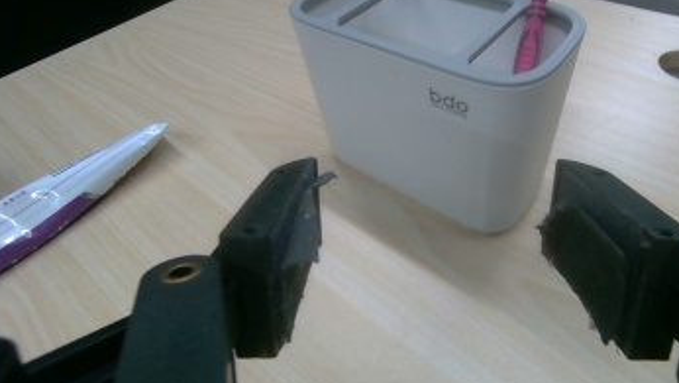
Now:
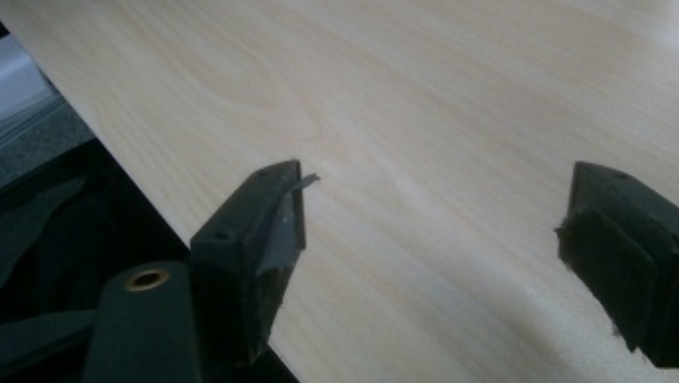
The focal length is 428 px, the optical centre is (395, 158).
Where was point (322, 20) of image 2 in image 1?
hidden
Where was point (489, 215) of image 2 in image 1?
out of view
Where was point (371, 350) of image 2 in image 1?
out of view
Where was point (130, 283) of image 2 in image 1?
on the gripper
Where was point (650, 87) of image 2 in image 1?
out of view
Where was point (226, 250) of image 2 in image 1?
on the gripper
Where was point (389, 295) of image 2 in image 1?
out of view
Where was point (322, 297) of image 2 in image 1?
out of view
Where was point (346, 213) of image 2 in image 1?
out of view
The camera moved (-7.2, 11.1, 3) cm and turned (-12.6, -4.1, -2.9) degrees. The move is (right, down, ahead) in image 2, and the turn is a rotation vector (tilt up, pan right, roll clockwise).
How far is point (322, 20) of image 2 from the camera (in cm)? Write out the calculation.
In image 1: hidden, so can't triangulate
Estimated depth ≈ 21.2 cm
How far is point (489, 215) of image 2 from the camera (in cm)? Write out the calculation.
In image 1: out of view, so can't triangulate
Estimated depth ≈ 14.8 cm
